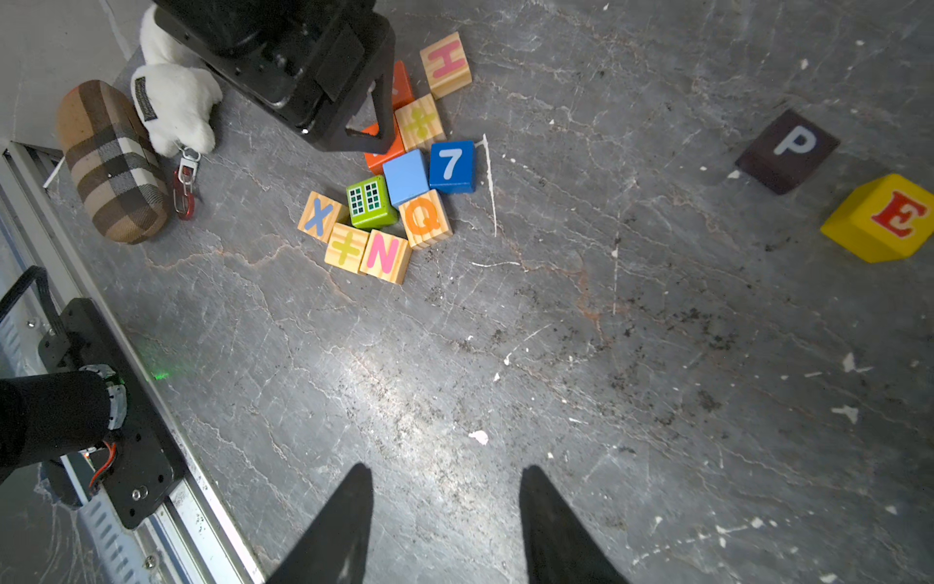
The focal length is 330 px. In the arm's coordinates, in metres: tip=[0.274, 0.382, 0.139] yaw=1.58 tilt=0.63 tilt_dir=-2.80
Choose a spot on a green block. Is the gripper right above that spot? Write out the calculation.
Green block: pixel (374, 213)
Where the gripper would land: (495, 399)
Offset right in the image ≈ -0.081 m
Offset up in the image ≈ 0.117 m
Image right, in the arm's axes = (cos(yaw), sin(yaw)) = (cos(1.58), sin(1.58)) = (-0.009, 1.000)
Image up, in the arm's axes = (-sin(yaw), cos(yaw)) = (-1.000, -0.009)
Move = offset right × image right + offset up × image up = -0.081 × (-0.009, 1.000) + 0.117 × (-1.000, -0.009) = (-0.116, -0.082) m
Goal = tip + move = (0.274, 0.382) + (-0.116, -0.082) = (0.158, 0.300) m
Distance to move = √((-0.116)² + (-0.082)²) = 0.142 m
Lined up (within 0.02 m)? 0.142 ≥ 0.02, so no
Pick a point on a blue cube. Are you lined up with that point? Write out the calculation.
Blue cube: pixel (452, 179)
Where the gripper would land: (495, 399)
Offset right in the image ≈ -0.026 m
Offset up in the image ≈ 0.136 m
Image right, in the arm's axes = (cos(yaw), sin(yaw)) = (cos(1.58), sin(1.58)) = (-0.009, 1.000)
Image up, in the arm's axes = (-sin(yaw), cos(yaw)) = (-1.000, -0.009)
Move = offset right × image right + offset up × image up = -0.026 × (-0.009, 1.000) + 0.136 × (-1.000, -0.009) = (-0.136, -0.027) m
Goal = tip + move = (0.274, 0.382) + (-0.136, -0.027) = (0.138, 0.355) m
Distance to move = √((-0.136)² + (-0.027)²) = 0.139 m
Lined up (within 0.02 m)? 0.139 ≥ 0.02, so no
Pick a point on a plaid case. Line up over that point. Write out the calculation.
Plaid case: pixel (112, 159)
Where the gripper would land: (495, 399)
Offset right in the image ≈ -0.319 m
Offset up in the image ≈ 0.175 m
Image right, in the arm's axes = (cos(yaw), sin(yaw)) = (cos(1.58), sin(1.58)) = (-0.009, 1.000)
Image up, in the arm's axes = (-sin(yaw), cos(yaw)) = (-1.000, -0.009)
Move = offset right × image right + offset up × image up = -0.319 × (-0.009, 1.000) + 0.175 × (-1.000, -0.009) = (-0.172, -0.321) m
Goal = tip + move = (0.274, 0.382) + (-0.172, -0.321) = (0.102, 0.061) m
Distance to move = √((-0.172)² + (-0.321)²) = 0.364 m
Lined up before moving (within 0.02 m)? 0.364 ≥ 0.02, so no
